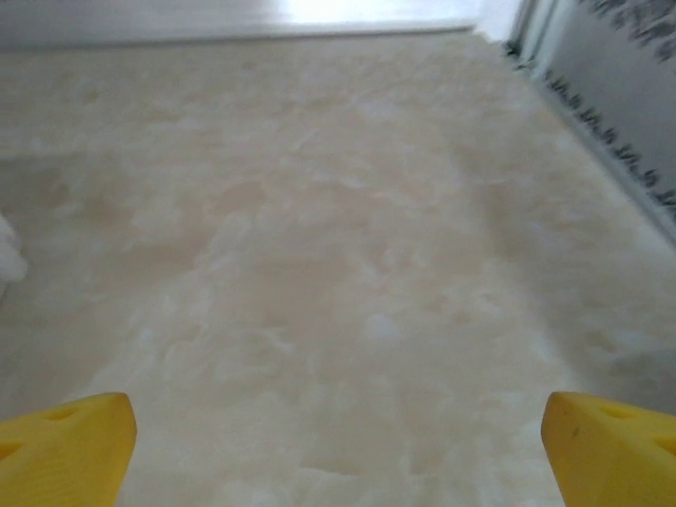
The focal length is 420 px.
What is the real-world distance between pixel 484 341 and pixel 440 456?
0.199ft

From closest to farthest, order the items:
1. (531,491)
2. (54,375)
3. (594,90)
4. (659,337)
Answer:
(531,491) < (54,375) < (659,337) < (594,90)

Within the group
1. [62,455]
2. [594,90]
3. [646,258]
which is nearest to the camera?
[62,455]

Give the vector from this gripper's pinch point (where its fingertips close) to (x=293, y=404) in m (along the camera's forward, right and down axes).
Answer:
(0.088, -0.020, 0.028)

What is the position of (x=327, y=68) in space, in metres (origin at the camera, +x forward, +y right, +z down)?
(0.372, -0.009, -0.171)

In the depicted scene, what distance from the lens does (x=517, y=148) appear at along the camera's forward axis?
306 mm

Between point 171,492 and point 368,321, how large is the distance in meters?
0.110

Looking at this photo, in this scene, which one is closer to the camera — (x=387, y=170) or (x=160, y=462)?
(x=160, y=462)

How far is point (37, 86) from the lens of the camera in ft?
1.105

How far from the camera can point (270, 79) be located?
355 mm

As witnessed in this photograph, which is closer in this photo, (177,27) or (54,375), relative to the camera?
(54,375)

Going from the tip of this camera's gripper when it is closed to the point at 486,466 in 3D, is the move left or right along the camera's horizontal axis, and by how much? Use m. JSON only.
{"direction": "right", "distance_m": 0.059}

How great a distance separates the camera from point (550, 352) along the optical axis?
0.201 m

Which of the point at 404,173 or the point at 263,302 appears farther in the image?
the point at 404,173

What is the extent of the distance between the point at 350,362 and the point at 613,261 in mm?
167

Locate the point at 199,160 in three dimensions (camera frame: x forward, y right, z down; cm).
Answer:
(28.4, -9.5, -6.7)

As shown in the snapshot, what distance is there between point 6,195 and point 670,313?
0.390 m

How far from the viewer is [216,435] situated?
171 millimetres

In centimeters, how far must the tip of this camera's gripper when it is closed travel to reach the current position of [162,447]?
11.2

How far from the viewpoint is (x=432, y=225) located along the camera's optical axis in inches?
9.93

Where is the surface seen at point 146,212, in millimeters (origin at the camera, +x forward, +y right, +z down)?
(251, -116, -27)

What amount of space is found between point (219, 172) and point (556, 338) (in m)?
0.223

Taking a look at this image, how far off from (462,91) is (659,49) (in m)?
0.151

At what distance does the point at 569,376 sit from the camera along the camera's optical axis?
193mm

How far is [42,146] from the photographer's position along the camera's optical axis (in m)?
0.288

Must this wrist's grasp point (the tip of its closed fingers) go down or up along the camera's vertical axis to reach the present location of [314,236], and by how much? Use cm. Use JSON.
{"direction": "up", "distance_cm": 4.8}

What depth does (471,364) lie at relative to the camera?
19.5 cm
